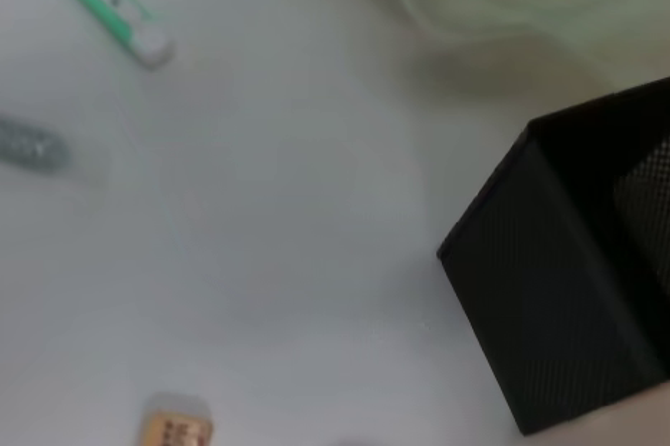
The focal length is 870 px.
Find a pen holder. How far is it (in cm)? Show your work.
Pixel: (606, 281)
Edge pixels: (553, 114), (656, 384)
Size in the image = √((656 − 553)² + (384 − 114)²) = 289 px
Actual size ≈ 7.1 cm
Depth = focal length × actual size ÷ size in the image = 870 × 7.1 ÷ 289 = 21.4 cm
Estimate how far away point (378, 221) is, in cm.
32.8
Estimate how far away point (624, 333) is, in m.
0.213
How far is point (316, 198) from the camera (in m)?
0.331
